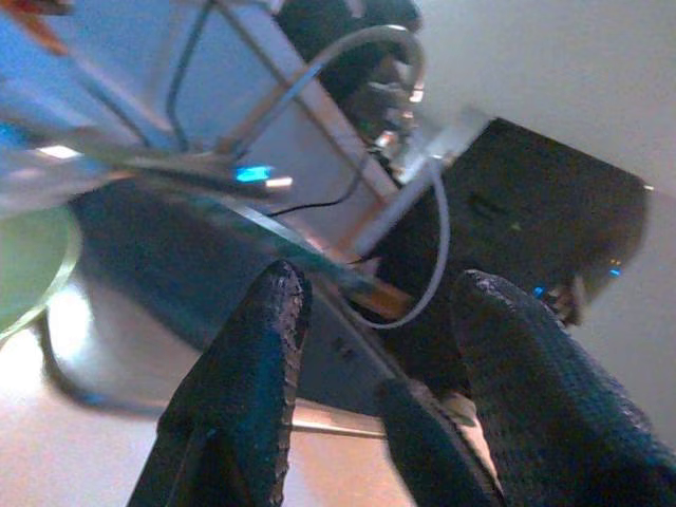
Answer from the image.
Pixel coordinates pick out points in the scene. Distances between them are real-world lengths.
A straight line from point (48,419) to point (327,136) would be 58.4 centimetres long.
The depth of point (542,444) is 6.0 centimetres.
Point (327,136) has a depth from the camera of 66.1 centimetres.
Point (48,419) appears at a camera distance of 13.2 centimetres.
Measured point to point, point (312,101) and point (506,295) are 57.2 centimetres apart.
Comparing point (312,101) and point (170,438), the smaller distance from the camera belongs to point (170,438).
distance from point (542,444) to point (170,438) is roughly 5.2 centimetres
